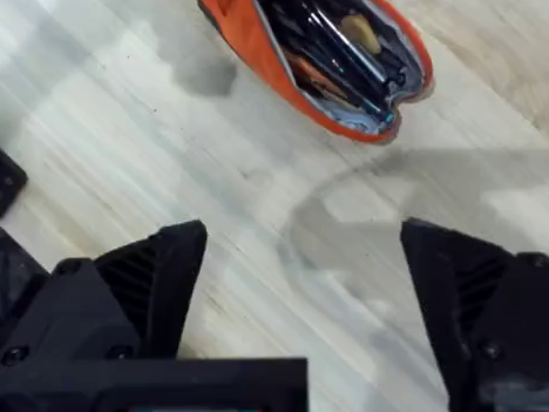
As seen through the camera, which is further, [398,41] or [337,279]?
[337,279]

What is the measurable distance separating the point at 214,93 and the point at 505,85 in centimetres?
26.8

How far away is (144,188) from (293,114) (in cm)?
17.5

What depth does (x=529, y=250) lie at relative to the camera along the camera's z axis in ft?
1.233

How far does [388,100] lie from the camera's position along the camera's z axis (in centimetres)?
35.6

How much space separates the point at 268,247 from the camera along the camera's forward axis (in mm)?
435

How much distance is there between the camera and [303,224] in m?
0.423

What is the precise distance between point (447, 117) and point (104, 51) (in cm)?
34.3

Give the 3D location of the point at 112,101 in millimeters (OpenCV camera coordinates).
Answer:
(-166, -108, 451)

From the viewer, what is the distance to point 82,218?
0.479m

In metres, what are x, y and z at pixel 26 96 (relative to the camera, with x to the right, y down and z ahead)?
(-0.264, -0.117, 0.473)

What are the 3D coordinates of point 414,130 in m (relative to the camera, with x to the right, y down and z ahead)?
(0.129, -0.069, 0.386)

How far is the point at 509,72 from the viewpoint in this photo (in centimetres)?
36.0

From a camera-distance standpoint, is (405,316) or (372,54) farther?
(405,316)

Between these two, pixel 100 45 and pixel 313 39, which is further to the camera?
pixel 100 45

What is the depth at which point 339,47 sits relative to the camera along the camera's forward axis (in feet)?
1.179

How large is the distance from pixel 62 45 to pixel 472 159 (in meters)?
0.422

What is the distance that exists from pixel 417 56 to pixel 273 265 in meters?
0.239

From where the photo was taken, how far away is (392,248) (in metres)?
0.406

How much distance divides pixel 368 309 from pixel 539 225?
0.174m

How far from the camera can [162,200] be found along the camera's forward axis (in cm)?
45.4

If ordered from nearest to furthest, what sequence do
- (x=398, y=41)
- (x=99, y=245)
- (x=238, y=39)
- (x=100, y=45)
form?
(x=398, y=41)
(x=238, y=39)
(x=100, y=45)
(x=99, y=245)

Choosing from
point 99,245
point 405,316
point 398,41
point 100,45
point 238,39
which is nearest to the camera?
point 398,41
